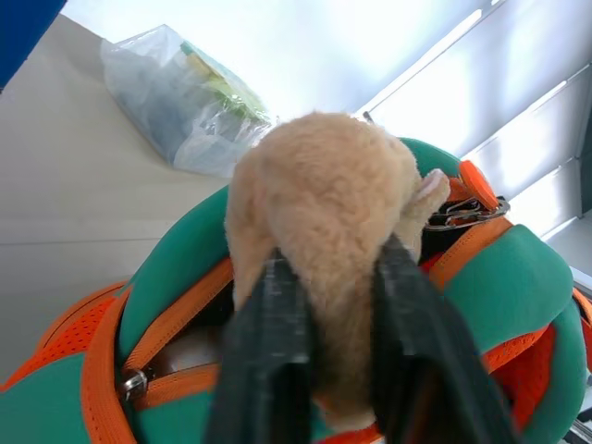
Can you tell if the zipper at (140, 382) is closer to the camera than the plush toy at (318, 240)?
No.
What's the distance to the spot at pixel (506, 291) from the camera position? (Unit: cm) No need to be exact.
10 centimeters.
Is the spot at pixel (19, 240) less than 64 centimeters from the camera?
Yes.
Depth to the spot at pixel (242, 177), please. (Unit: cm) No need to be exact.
9 centimeters.
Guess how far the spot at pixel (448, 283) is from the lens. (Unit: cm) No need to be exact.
10 centimeters.
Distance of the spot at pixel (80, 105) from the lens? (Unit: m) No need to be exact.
0.44 meters.
